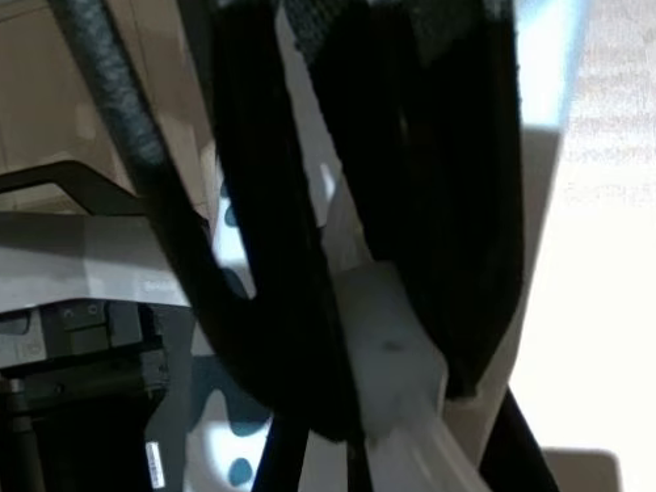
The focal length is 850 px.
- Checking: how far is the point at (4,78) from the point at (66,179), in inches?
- 14.8 in or so.
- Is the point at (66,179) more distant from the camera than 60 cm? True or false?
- true
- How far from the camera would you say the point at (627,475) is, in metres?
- Roughly 0.218 m from the viewpoint.
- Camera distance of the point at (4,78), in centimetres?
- The depth is 116.6 cm.
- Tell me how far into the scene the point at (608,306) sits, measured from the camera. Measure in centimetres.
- I'd estimate 22.8 cm.
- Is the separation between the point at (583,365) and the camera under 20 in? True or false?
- true
